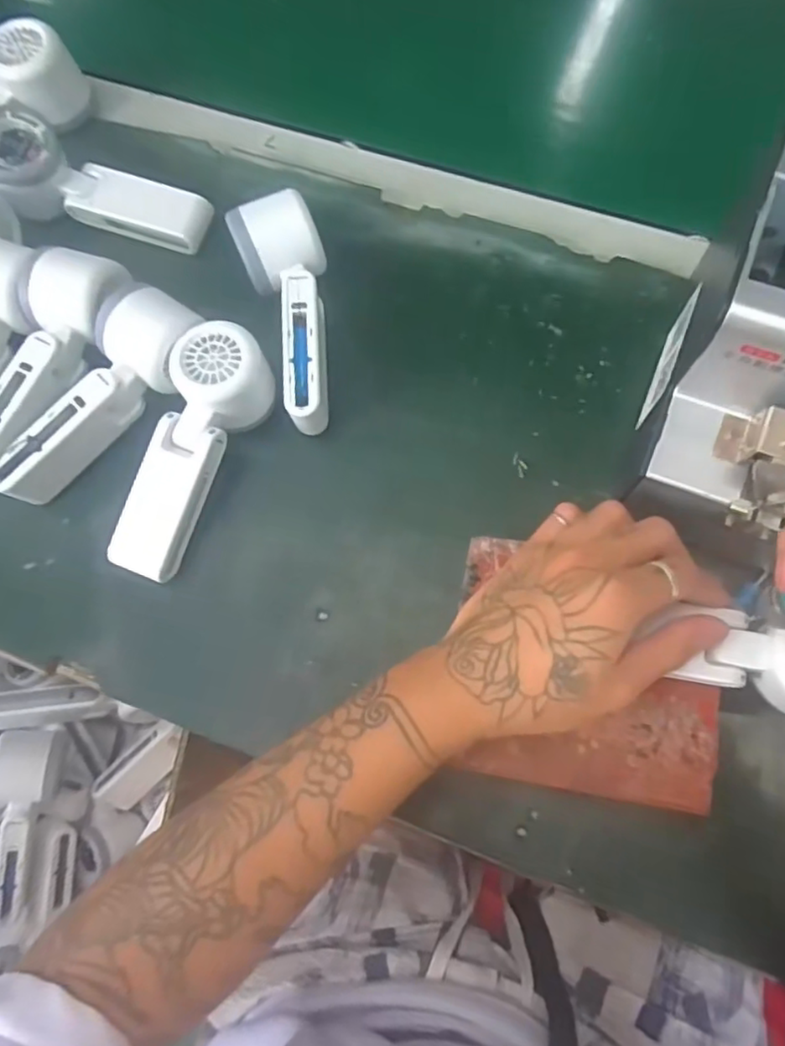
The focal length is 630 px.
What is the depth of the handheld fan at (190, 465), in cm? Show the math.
Edges: (240, 325), (157, 583)
Real size ≈ 17.4 cm
Size in the image = √((240 − 157)² + (583 − 325)²) = 271 px
Distance = focal length × real size ÷ size in the image = 630 × 17.4 ÷ 271 = 40.5 cm
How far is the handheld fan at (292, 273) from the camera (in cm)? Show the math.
Edges: (251, 200), (324, 430)
Real size ≈ 16.1 cm
Size in the image = √((324 − 251)² + (430 − 200)²) = 241 px
Distance = focal length × real size ÷ size in the image = 630 × 16.1 ÷ 241 = 42.1 cm
